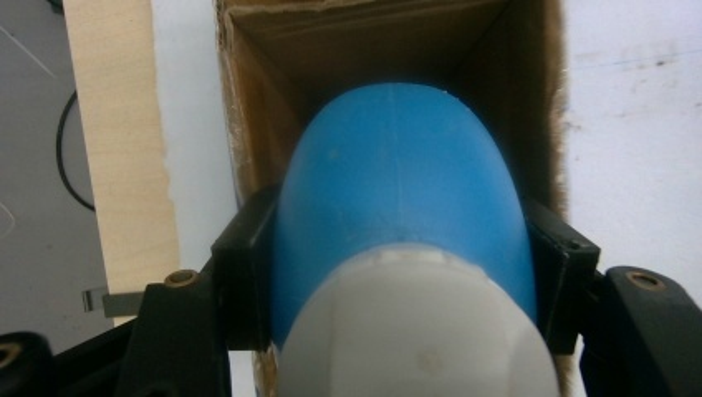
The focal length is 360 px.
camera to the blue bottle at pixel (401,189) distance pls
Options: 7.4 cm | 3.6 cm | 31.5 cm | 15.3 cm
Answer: 7.4 cm
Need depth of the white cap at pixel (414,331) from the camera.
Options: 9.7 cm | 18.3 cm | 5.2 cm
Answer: 5.2 cm
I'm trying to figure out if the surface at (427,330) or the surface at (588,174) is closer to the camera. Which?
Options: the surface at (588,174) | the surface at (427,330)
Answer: the surface at (427,330)
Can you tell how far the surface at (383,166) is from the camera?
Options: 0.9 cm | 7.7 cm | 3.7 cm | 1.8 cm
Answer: 7.7 cm
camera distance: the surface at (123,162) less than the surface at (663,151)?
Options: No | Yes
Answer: No
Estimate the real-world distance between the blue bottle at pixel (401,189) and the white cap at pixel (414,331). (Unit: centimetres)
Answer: 3.1 cm
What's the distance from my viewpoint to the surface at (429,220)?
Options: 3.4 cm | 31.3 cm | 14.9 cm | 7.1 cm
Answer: 7.1 cm
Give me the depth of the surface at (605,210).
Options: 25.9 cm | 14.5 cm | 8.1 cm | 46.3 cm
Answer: 25.9 cm
